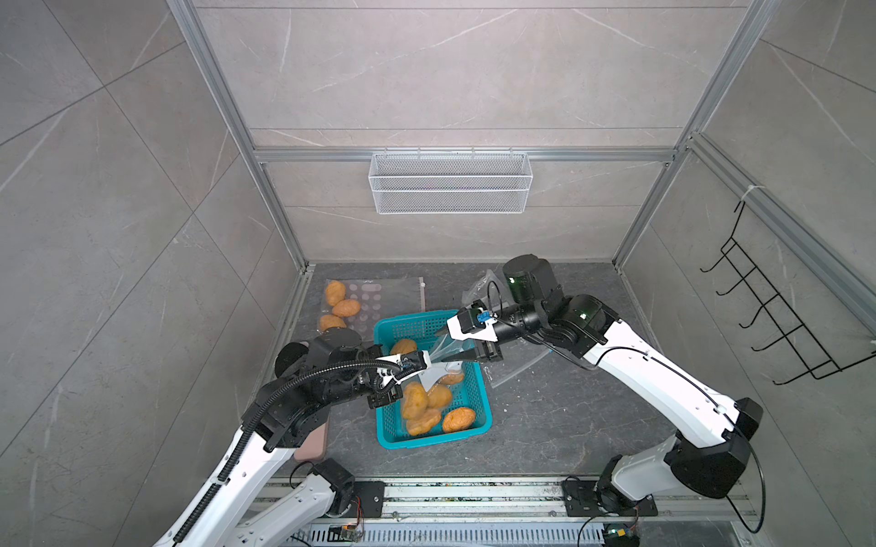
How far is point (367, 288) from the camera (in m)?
1.15
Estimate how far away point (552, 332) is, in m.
0.48
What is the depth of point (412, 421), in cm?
81.5
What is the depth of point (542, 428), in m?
0.86
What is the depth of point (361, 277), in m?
1.19
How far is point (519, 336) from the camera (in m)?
0.55
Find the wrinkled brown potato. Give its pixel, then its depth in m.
(336, 290), 1.085 m
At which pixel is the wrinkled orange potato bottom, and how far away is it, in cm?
(459, 419), 80.9 cm
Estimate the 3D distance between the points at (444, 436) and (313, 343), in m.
0.44
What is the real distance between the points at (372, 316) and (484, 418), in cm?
50.2
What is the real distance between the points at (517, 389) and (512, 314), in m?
0.46
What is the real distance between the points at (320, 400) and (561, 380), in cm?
69.7
